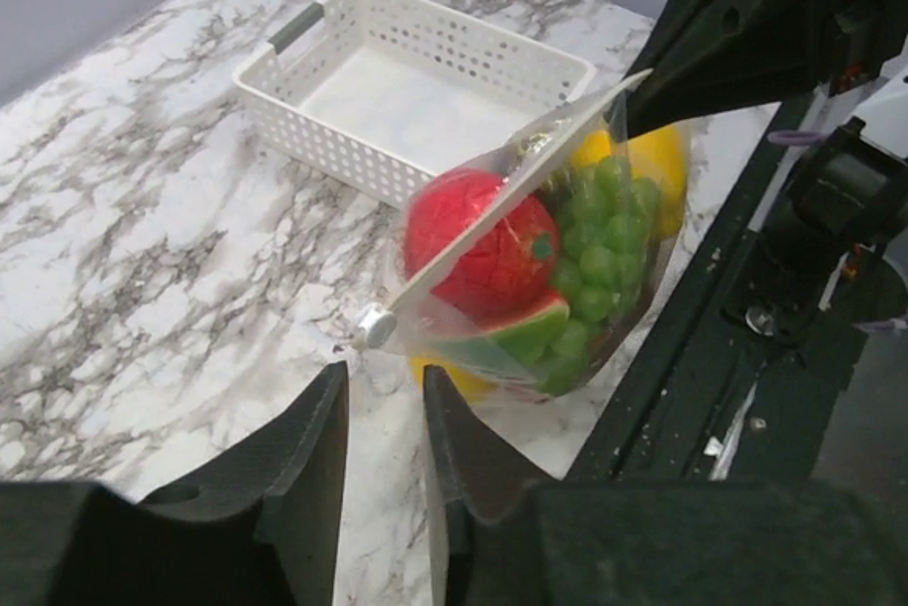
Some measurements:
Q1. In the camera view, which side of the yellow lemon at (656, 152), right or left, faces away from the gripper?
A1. Right

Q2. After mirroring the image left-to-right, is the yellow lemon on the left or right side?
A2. Left

